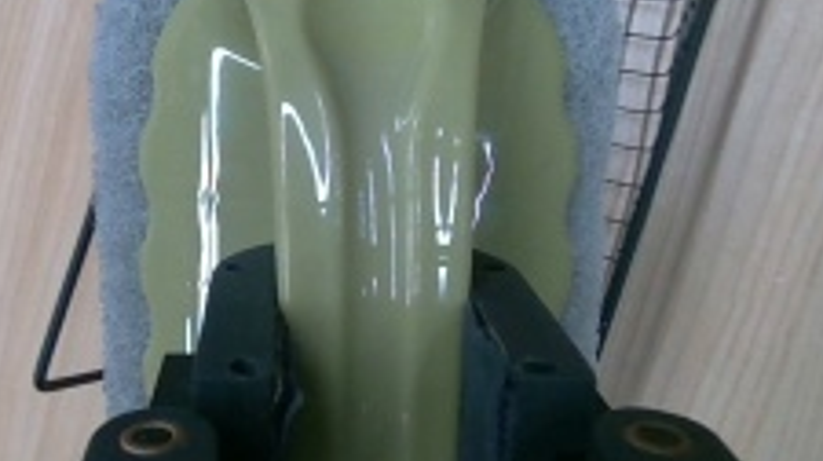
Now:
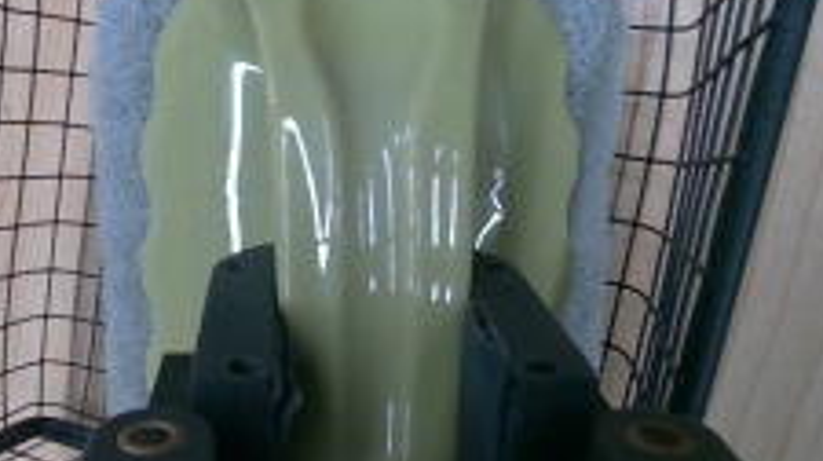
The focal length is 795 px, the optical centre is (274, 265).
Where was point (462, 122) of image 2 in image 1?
moved
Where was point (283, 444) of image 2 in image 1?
on the gripper
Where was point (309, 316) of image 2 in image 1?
moved
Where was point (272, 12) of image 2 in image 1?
moved
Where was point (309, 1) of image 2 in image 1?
moved
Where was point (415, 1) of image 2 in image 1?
moved
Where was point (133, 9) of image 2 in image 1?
moved
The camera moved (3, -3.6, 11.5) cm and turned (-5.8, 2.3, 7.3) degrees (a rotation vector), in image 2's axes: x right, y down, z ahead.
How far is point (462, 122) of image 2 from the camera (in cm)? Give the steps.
In image 1: it moved, so can't triangulate
Depth: about 8.3 cm
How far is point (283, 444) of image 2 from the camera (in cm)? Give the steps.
In image 1: it moves with the camera, so can't triangulate
Depth: about 8.2 cm
